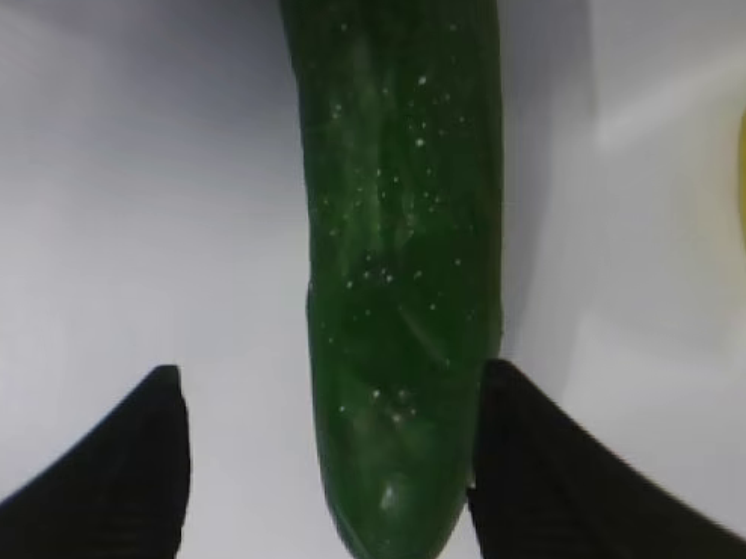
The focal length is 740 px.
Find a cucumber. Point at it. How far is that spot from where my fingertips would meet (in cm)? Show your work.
Where the fingertips would meet: at (325, 413), depth ≈ 12.1 cm
Cucumber: at (397, 225), depth ≈ 14.3 cm
Forward = object depth - fingertip depth = 14.3 - 12.1 = 2.2 cm
Right of the fingertips ≈ 1.4 cm
Down from the fingertips ≈ -3.2 cm
Total distance = sqrt(forward^2 + right^2 + down^2) = sqrt(2.2^2 + 1.4^2 + (-3.2)^2) = 4.1 cm
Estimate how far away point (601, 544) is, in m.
0.071
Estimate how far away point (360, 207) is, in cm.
14.6
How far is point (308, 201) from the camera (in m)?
0.161
